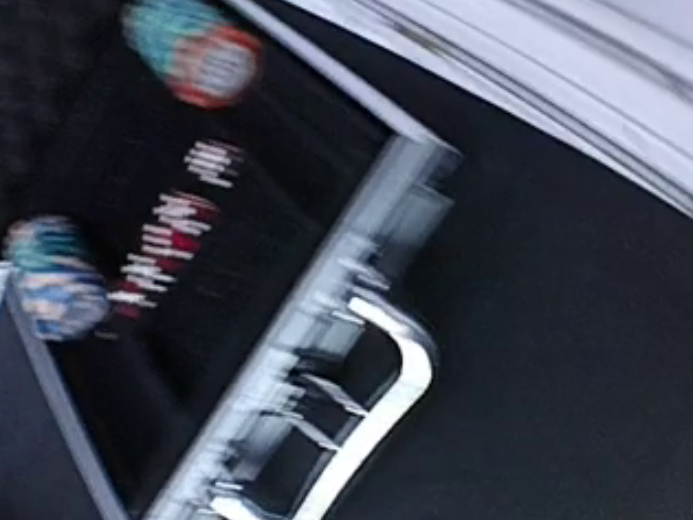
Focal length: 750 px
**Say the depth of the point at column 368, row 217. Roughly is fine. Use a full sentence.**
The camera's distance to the point at column 368, row 217 comes out to 245 mm.

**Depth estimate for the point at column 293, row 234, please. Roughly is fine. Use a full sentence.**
Looking through the camera, the point at column 293, row 234 is about 287 mm away.

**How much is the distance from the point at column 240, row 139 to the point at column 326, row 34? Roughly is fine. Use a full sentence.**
The point at column 240, row 139 and the point at column 326, row 34 are 59 mm apart.

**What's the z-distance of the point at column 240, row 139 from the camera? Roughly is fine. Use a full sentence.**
From the look of it, the point at column 240, row 139 is 319 mm from the camera.

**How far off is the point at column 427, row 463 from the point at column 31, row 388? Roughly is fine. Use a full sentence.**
The 3D distance between the point at column 31, row 388 and the point at column 427, row 463 comes to 284 mm.

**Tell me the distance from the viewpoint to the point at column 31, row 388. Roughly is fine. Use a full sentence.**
From where the picture was taken, the point at column 31, row 388 is about 426 mm away.

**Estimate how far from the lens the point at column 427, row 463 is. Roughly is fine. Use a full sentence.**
Along the camera's viewing axis, the point at column 427, row 463 is 245 mm out.

